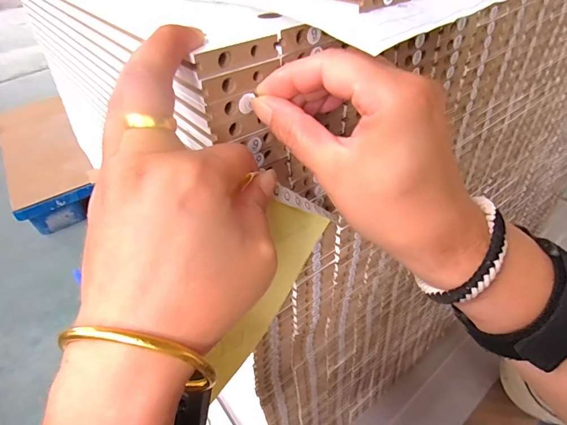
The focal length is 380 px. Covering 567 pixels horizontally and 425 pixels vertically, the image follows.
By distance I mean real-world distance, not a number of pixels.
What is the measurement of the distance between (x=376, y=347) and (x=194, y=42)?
0.53 m

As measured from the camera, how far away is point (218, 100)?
7.62 inches

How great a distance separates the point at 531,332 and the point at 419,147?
106 mm

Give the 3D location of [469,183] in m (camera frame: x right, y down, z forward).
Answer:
(0.232, -0.036, 0.476)

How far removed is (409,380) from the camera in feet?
2.46

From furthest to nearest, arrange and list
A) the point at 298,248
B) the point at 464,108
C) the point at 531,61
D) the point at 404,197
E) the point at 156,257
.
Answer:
the point at 531,61, the point at 464,108, the point at 298,248, the point at 404,197, the point at 156,257

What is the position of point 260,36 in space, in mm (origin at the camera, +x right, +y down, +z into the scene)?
(-12, -89, 193)

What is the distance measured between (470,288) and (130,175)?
156 mm

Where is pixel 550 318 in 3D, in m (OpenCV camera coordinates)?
(0.123, 0.049, 0.176)

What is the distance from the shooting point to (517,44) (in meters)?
0.38

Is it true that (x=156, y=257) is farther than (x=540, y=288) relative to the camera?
No

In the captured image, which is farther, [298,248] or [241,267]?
[298,248]

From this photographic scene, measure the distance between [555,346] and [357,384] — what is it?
483 millimetres

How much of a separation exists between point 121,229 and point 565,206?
1.27m

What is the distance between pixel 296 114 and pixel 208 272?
0.09 m

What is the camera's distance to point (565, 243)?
1.04 meters

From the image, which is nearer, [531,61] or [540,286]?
[540,286]

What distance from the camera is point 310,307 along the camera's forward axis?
1.212ft

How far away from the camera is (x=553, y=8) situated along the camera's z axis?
0.39m

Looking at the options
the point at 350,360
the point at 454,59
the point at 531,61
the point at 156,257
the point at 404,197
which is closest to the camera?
the point at 156,257

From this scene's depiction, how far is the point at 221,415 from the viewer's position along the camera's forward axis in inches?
27.83

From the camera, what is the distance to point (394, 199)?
6.51 inches

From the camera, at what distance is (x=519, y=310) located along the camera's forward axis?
0.17m
